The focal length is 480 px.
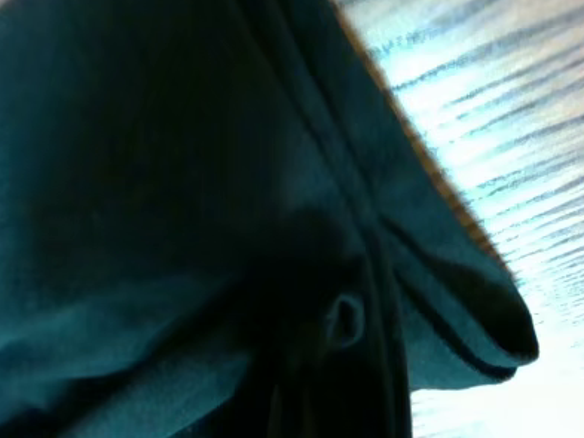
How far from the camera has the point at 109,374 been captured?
0.139m

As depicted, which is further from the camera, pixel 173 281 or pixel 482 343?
pixel 482 343

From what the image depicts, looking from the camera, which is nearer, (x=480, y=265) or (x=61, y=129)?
(x=61, y=129)

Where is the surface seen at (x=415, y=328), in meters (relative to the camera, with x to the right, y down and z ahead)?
(0.033, 0.029, 0.129)

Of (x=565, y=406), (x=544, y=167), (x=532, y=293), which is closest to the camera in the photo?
(x=544, y=167)

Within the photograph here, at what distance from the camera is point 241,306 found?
0.117 meters

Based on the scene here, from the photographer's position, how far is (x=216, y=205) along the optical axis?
9.9 centimetres

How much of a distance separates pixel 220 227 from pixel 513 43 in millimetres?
66

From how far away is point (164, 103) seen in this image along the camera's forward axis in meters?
0.084

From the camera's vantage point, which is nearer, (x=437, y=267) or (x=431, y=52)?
(x=431, y=52)

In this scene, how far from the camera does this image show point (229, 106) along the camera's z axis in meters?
0.085

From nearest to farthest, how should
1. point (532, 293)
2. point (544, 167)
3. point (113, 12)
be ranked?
point (113, 12)
point (544, 167)
point (532, 293)

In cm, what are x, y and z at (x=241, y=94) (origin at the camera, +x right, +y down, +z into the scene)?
(-0.9, -2.2, 8.3)

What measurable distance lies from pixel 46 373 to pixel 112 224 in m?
0.062

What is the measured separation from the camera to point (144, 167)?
0.306 ft

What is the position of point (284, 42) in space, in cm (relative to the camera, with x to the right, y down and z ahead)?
(-0.1, -2.9, 7.8)

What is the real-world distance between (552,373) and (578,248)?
67mm

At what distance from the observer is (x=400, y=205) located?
104mm

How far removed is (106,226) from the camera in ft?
0.333

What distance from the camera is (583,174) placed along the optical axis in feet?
0.337

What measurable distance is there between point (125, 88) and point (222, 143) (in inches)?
0.76

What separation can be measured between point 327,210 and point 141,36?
4.9cm

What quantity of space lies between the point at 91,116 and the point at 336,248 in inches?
2.23
